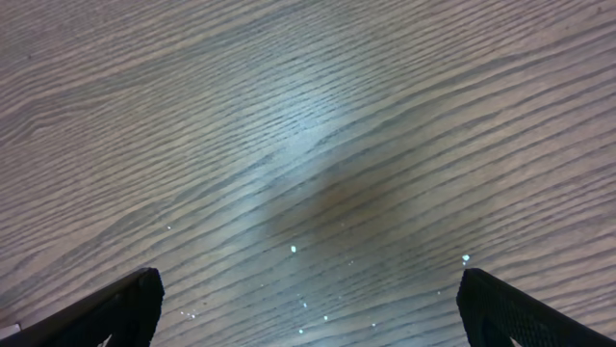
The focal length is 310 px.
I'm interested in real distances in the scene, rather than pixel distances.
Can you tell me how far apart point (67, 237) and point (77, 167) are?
5.3 cm

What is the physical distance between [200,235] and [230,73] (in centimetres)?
11.5

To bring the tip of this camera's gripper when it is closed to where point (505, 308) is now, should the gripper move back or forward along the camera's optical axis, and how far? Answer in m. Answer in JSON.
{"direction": "back", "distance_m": 0.022}

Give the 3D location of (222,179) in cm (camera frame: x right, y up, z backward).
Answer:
(-5.8, -0.5, -21.9)

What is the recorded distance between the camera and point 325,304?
217 millimetres

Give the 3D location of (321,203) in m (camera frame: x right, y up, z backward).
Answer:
(0.011, -0.022, -0.215)

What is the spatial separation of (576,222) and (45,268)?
0.375 meters

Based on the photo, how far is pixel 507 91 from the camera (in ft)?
0.668

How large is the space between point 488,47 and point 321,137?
4.88 inches

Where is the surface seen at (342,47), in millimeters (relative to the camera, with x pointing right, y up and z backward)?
(25, 84, -210)

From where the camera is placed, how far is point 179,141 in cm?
22.0

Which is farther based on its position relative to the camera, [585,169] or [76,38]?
[76,38]

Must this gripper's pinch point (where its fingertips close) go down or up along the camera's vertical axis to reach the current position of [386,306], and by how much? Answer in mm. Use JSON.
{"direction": "down", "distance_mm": 57}

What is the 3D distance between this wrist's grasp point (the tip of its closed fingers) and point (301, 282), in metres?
0.130

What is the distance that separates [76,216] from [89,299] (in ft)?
0.641

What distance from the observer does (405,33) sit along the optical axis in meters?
0.207

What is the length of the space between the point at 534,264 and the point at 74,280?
0.326 meters

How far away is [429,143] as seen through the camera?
20.8 centimetres

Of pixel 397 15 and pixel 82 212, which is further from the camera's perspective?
pixel 82 212

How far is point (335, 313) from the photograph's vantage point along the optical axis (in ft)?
0.711

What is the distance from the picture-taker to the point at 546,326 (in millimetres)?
61

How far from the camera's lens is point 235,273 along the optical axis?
221 millimetres

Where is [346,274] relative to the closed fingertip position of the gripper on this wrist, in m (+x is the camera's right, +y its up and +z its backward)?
(0.028, -0.035, -0.120)

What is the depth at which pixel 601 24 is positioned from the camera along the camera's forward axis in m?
0.198
